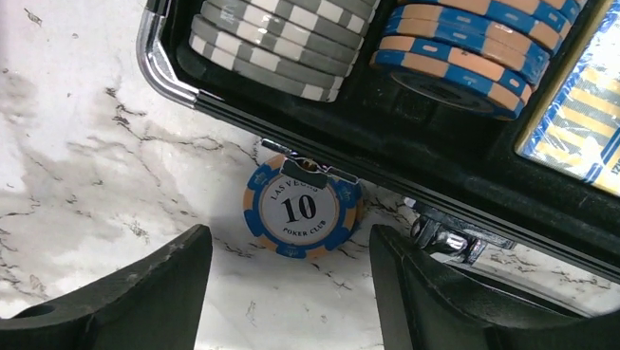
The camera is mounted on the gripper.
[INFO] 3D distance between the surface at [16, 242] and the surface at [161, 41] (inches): 4.7
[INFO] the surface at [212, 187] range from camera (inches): 5.9
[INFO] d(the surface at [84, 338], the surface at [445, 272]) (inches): 3.0
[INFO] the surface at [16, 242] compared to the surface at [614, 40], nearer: surface at [614, 40]
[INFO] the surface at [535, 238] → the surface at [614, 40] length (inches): 2.1
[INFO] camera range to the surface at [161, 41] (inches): 4.0
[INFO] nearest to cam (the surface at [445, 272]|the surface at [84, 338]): surface at [84, 338]
